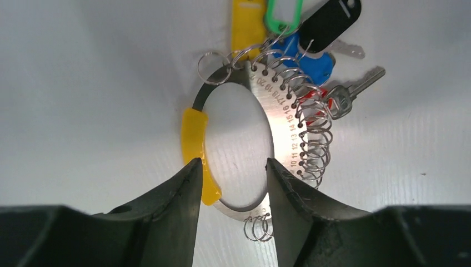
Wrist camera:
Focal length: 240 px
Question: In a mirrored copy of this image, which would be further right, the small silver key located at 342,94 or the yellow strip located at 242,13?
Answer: the yellow strip

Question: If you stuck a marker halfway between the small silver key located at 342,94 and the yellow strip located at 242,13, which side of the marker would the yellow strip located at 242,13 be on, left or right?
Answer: left

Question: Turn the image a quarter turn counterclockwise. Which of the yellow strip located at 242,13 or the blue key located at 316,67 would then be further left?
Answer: the yellow strip

